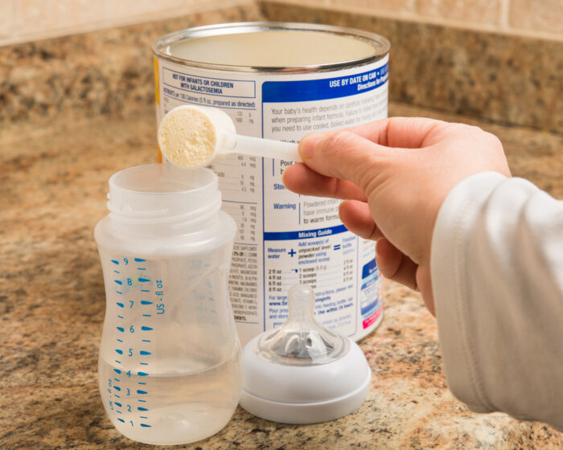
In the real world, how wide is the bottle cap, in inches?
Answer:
2.6
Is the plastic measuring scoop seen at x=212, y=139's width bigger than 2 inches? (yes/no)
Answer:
No.
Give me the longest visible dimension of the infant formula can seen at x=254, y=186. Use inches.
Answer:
6.5
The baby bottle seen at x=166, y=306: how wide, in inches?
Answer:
2.4
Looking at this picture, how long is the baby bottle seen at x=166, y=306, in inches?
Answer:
5.5
